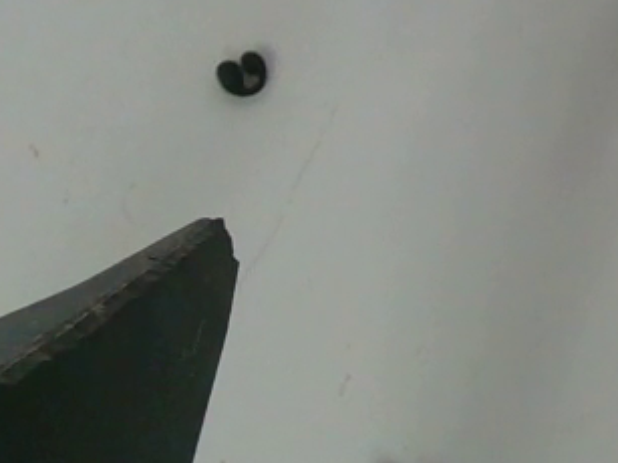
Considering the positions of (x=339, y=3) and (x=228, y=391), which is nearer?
(x=228, y=391)

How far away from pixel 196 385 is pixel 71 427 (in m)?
0.04

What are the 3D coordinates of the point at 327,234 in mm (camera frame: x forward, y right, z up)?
(443, 11, -1)

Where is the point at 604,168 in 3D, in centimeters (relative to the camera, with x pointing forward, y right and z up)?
(46.7, 16.6, 3.5)

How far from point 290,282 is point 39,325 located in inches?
13.02

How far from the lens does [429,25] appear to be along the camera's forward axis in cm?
49.2

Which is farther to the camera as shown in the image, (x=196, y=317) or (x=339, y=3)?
(x=339, y=3)

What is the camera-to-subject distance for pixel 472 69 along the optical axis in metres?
0.48

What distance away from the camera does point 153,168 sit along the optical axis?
1.477 feet

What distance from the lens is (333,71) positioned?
476mm

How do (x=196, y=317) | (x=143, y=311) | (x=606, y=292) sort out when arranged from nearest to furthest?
1. (x=143, y=311)
2. (x=196, y=317)
3. (x=606, y=292)

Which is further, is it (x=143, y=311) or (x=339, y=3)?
(x=339, y=3)

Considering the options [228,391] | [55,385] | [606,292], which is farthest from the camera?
[606,292]

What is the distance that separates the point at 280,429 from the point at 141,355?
0.30 metres

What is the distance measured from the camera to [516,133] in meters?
0.47

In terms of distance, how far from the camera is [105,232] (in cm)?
43.7

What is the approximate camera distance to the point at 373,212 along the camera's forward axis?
0.45 metres

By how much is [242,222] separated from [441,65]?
0.14m

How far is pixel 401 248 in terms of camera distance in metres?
0.44

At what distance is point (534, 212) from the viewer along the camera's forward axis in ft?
1.49

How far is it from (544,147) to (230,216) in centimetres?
17.4

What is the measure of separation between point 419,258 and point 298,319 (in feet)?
0.22

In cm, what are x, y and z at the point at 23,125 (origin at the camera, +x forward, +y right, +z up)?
(45.4, -13.7, 5.3)
